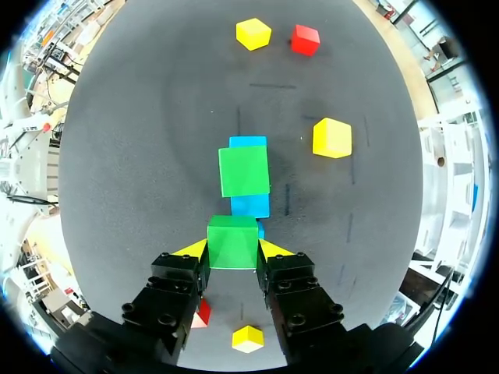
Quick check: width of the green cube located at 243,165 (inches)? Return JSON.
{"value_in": 1.1}
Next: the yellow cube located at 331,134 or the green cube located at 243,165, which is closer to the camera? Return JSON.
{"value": "green cube"}
